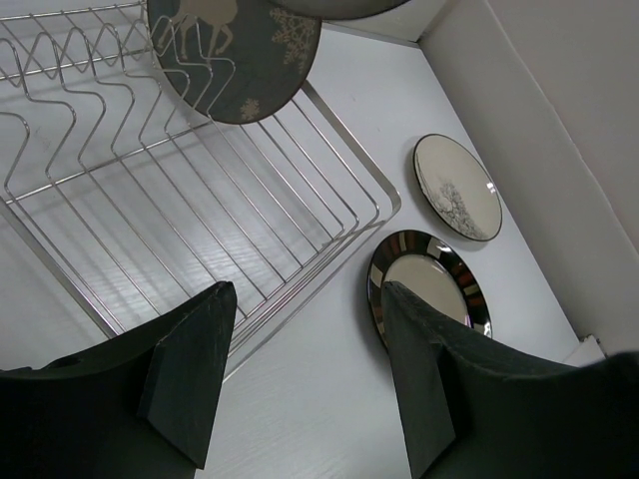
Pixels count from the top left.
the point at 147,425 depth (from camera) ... 0.075m
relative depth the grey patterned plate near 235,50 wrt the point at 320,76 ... -0.218m
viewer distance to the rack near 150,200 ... 0.378m
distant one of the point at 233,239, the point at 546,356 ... The point at 546,356
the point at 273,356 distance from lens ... 0.389m
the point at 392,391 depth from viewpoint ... 0.449m
